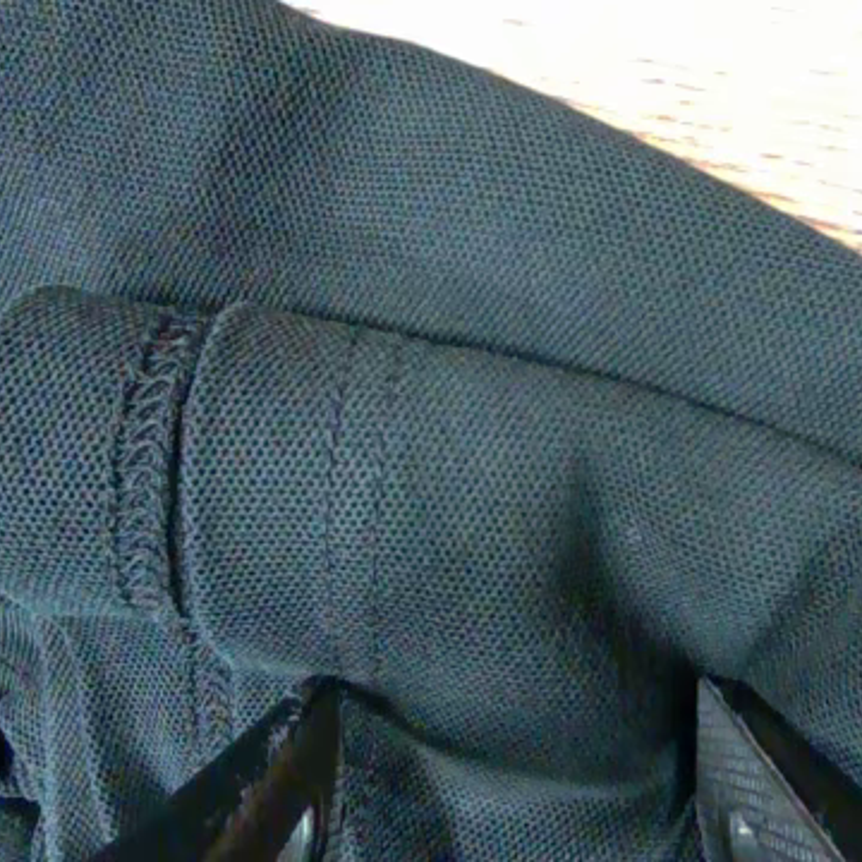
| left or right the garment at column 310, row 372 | left |
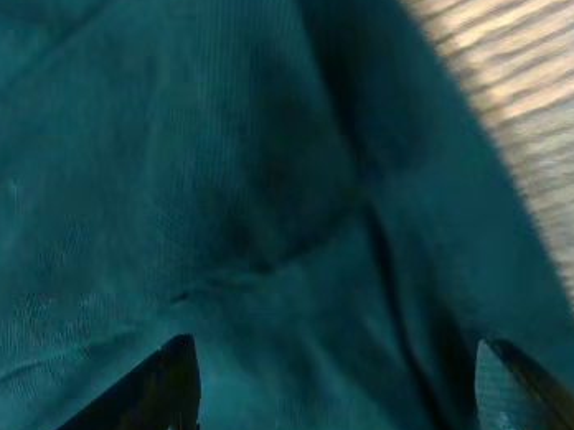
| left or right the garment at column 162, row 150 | left |
